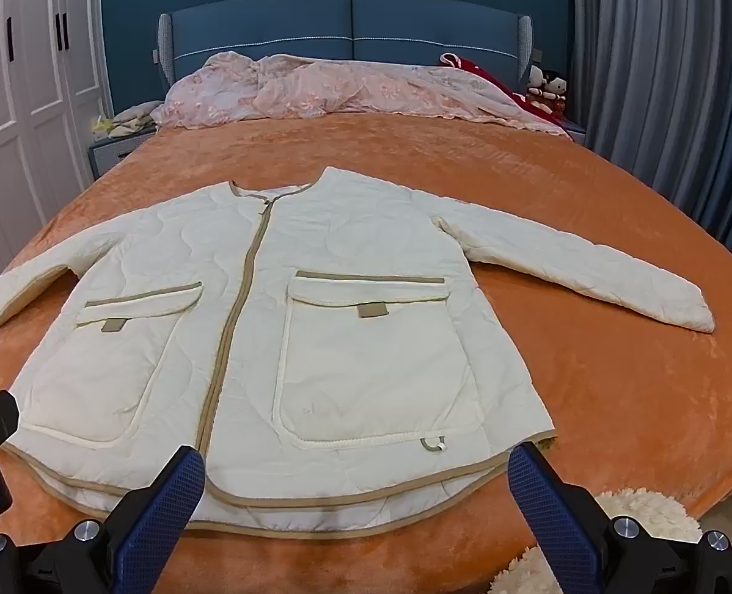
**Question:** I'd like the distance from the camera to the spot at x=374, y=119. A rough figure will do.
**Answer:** 1.3 m

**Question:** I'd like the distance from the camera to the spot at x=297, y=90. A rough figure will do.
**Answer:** 1.3 m

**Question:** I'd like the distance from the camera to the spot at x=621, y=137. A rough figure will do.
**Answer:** 1.5 m

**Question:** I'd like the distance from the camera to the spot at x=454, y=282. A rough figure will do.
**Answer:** 0.4 m

